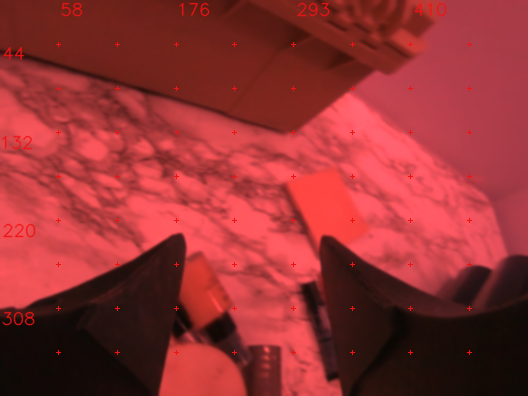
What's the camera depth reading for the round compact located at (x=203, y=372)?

23.0 centimetres.

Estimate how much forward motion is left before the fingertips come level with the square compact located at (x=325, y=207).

17.3 centimetres.

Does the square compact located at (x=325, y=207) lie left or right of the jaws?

Right.

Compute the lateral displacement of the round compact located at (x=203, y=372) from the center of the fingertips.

Left 3.9 centimetres.

